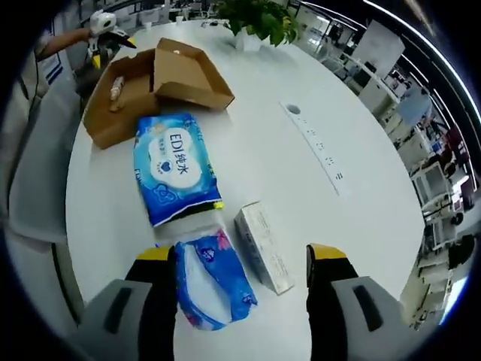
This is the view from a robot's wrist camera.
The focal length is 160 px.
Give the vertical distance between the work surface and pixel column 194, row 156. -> About 3.8 cm.
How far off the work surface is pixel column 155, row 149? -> About 4.4 cm.
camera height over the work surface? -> About 23.8 cm.
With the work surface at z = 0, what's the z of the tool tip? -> About 10.4 cm.
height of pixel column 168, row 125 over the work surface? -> About 4.1 cm.
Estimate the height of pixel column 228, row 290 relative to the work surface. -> About 5.8 cm.
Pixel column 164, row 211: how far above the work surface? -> About 4.6 cm.
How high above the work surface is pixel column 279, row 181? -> About 0.0 cm.
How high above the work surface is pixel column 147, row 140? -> About 4.5 cm.
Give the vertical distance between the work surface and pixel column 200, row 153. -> About 3.7 cm.
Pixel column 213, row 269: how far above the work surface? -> About 5.7 cm.
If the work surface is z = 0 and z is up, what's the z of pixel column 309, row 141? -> About 0.0 cm.
